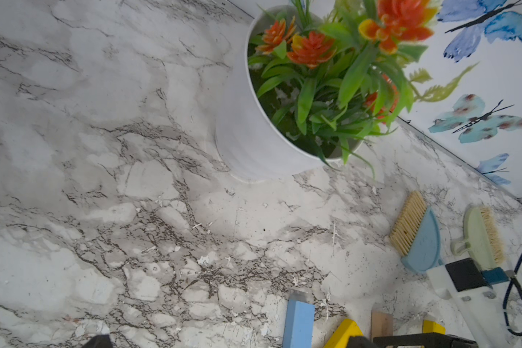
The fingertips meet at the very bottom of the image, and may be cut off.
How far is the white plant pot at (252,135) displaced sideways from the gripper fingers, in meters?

Right by 0.021 m

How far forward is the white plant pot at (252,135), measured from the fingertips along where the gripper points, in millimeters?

138 mm

